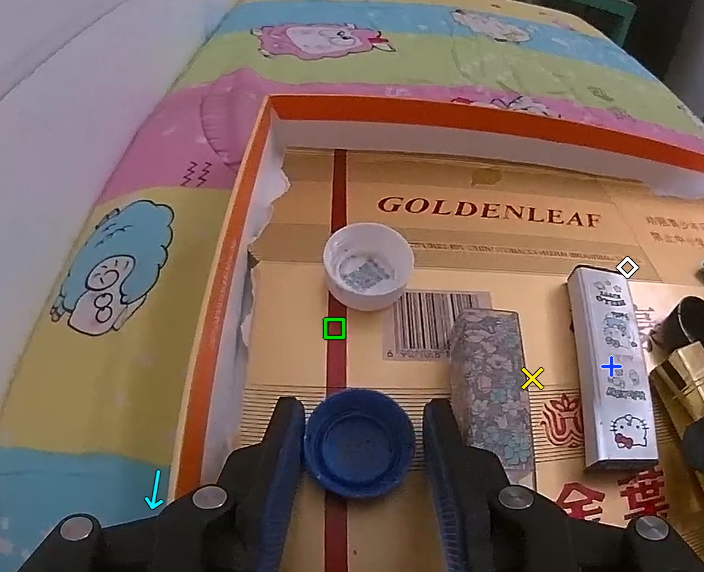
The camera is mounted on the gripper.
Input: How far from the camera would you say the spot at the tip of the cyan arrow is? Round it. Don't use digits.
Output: eleven centimetres
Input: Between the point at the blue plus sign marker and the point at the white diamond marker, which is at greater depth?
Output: the point at the white diamond marker
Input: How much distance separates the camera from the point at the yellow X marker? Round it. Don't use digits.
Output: fourteen centimetres
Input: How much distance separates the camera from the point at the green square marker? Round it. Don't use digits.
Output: fifteen centimetres
